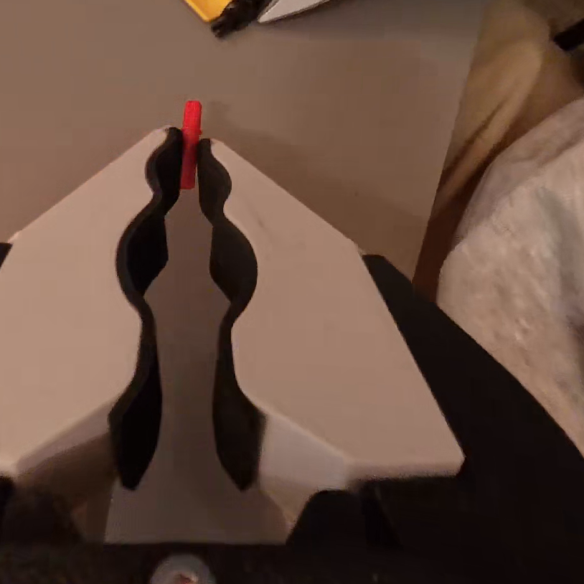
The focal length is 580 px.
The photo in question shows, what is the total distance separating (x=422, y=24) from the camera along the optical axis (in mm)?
228

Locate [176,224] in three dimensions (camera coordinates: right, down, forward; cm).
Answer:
(-3.6, -2.2, 17.1)

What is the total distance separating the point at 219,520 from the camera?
0.544 ft

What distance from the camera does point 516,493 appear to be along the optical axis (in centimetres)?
7.1

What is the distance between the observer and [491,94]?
252 millimetres

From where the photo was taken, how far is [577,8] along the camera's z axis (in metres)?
1.405

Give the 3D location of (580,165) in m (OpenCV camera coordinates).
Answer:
(0.076, -0.037, 0.169)

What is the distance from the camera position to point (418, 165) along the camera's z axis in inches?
8.50

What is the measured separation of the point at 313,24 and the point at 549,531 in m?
0.184

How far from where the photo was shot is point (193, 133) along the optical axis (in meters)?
0.144

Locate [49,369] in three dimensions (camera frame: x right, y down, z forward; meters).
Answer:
(-0.032, 0.010, 0.073)

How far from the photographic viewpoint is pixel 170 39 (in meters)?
0.177

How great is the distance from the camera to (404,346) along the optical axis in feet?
0.278
